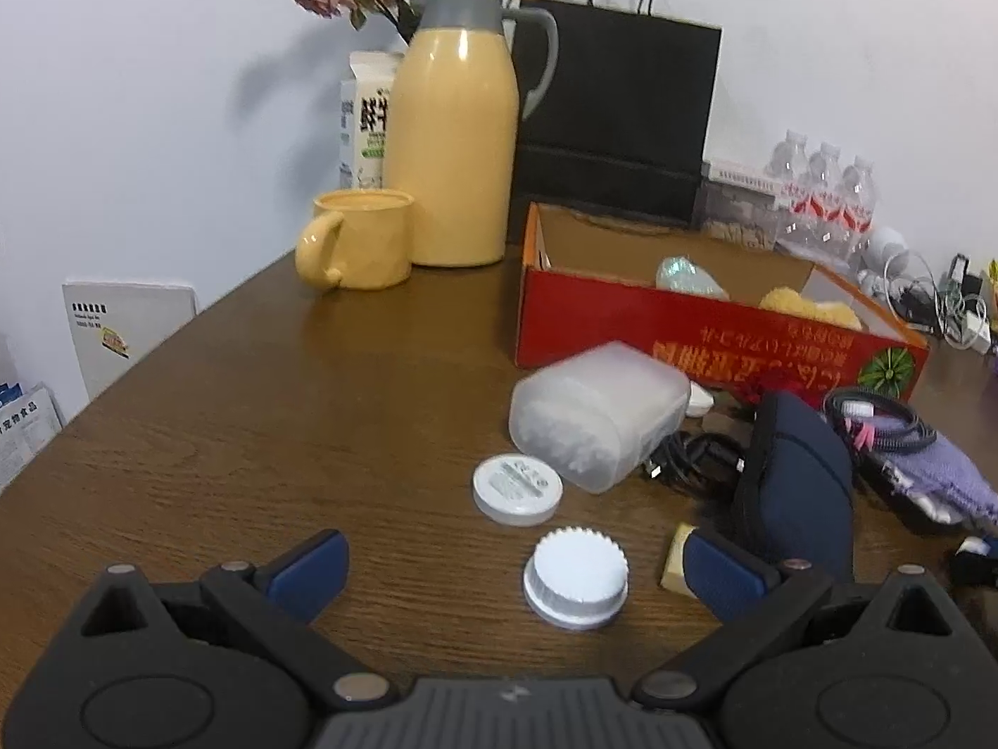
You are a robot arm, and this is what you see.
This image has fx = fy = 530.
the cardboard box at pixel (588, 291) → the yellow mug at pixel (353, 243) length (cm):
22.9
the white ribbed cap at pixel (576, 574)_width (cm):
4.0
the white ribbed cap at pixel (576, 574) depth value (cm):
18.9
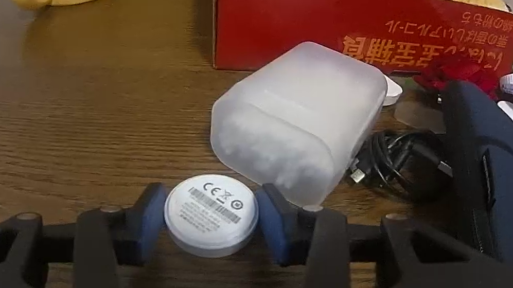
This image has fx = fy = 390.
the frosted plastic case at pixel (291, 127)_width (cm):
6.4
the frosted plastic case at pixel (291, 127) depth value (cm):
16.2
